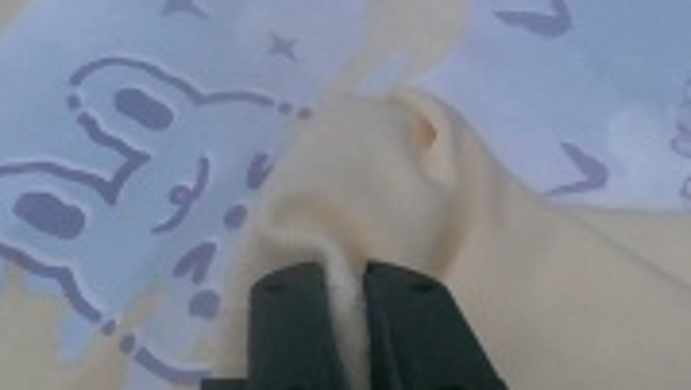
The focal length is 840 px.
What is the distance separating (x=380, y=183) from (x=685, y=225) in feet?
0.193

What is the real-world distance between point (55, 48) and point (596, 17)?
0.367ft

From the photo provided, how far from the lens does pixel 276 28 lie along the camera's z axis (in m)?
0.176

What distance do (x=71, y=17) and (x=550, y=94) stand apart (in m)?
0.099

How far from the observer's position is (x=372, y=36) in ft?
0.580

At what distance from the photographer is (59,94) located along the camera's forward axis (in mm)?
162

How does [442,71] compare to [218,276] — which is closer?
[218,276]

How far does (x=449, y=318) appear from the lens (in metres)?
0.091

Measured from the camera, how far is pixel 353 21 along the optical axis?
0.179 m

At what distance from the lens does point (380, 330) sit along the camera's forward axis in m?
0.090

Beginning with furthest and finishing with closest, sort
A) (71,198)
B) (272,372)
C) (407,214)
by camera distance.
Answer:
(71,198), (407,214), (272,372)

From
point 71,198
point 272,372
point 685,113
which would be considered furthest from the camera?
point 685,113

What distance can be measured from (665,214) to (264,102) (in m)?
0.076

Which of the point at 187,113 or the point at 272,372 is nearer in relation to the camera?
the point at 272,372

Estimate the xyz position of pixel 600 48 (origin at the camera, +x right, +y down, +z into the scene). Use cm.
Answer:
(5.1, -2.9, 17.9)

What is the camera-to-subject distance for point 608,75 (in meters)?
0.175

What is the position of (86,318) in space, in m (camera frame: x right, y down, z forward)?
(-0.044, 0.021, 0.136)

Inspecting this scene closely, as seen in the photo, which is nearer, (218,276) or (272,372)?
(272,372)

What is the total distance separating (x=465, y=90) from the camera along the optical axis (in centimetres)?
17.0

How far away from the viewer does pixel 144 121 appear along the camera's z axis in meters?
0.160

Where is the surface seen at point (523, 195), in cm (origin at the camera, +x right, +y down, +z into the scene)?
(2.8, 0.0, 13.6)

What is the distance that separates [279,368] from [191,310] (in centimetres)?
6.1

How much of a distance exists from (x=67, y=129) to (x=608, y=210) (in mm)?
101
